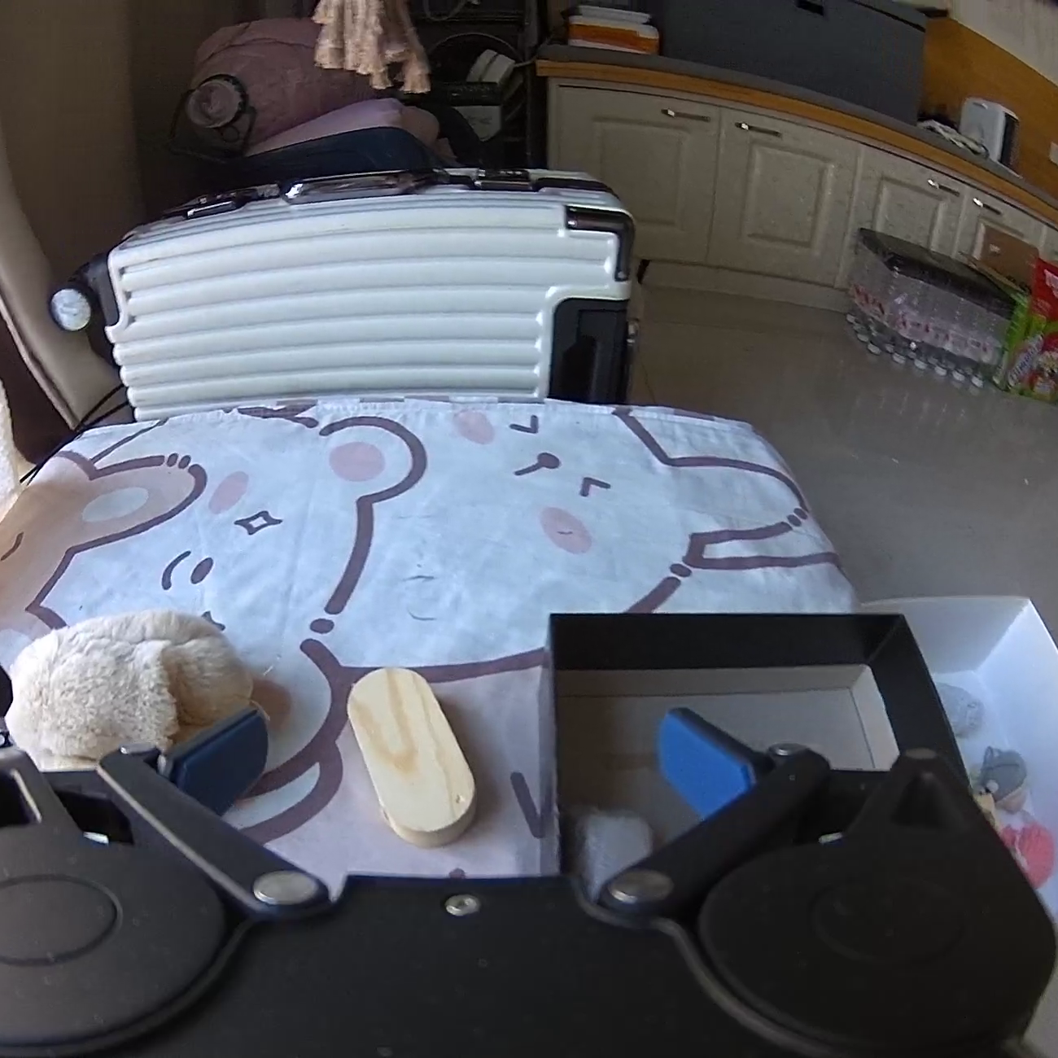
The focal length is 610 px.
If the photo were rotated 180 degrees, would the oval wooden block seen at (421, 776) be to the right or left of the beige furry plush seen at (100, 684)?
left
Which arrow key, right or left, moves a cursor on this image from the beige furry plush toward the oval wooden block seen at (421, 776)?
right
